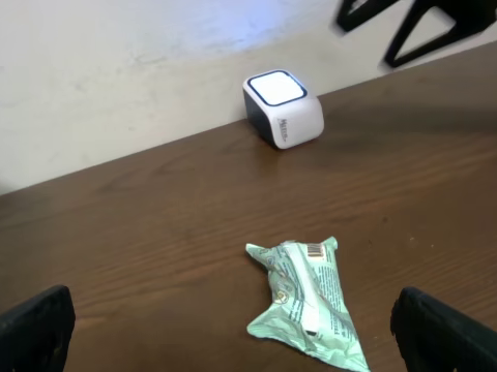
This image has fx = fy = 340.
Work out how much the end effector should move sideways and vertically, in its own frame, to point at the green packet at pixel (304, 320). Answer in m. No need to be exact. Right 0.05 m / down 0.11 m.
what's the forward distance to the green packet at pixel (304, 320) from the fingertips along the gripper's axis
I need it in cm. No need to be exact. 10 cm.
